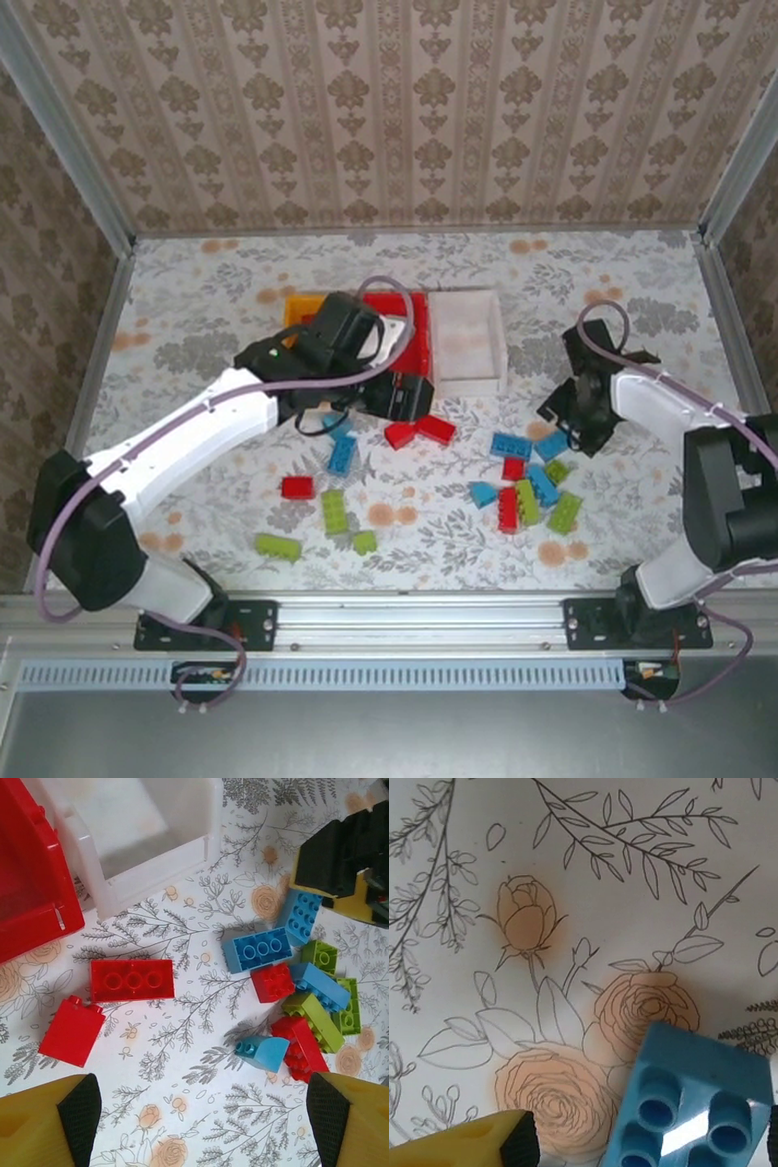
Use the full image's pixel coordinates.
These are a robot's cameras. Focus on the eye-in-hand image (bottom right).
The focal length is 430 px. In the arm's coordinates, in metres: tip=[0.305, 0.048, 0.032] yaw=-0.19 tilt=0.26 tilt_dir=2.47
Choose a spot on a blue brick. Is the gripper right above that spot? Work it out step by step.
Blue brick: at (683, 1134)
Spot straight below the gripper: (653, 1127)
Gap right in the image ≈ 0.006 m
Gap up in the image ≈ -0.003 m
Image right, in the arm's axes = (cos(yaw), sin(yaw)) = (cos(-0.19), sin(-0.19)) = (0.982, -0.189)
Image up, in the arm's axes = (-sin(yaw), cos(yaw)) = (0.189, 0.982)
Move = gap right × image right + gap up × image up = 0.006 × (0.982, -0.189) + (-0.003) × (0.189, 0.982) = (0.005, -0.004) m
Goal = tip + move = (0.305, 0.048) + (0.005, -0.004) = (0.310, 0.044) m
Length of the move = √(0.005² + (-0.004)²) = 0.006 m
Lined up (within 0.02 m)? 0.006 < 0.02, so yes
